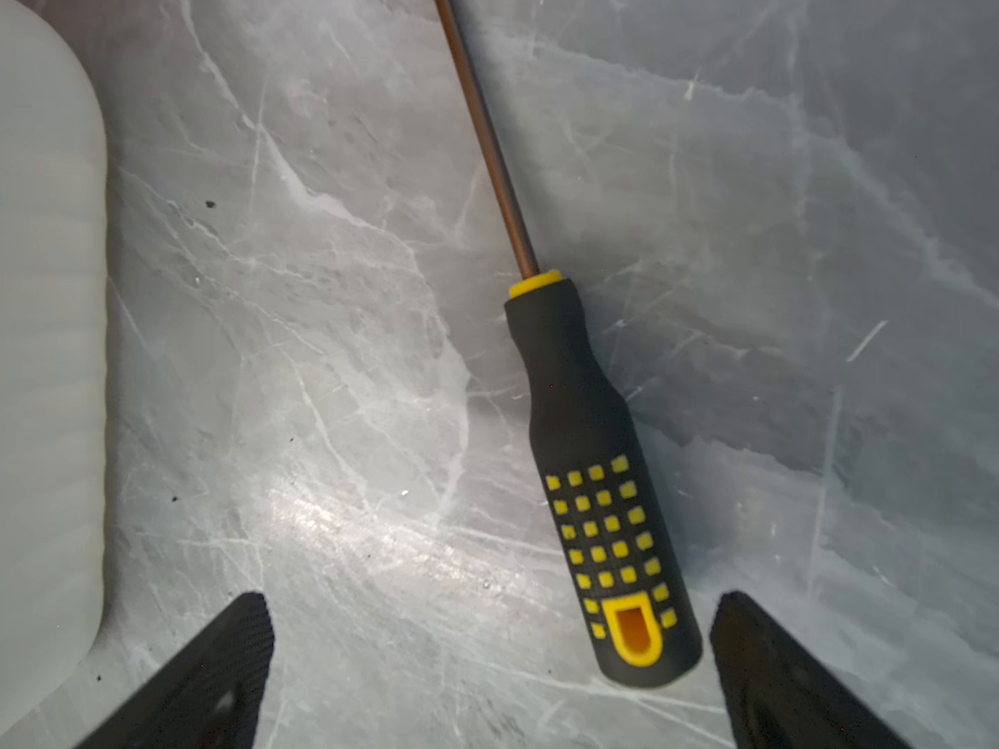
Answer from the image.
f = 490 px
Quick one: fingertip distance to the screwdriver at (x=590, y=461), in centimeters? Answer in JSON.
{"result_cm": 3.6}
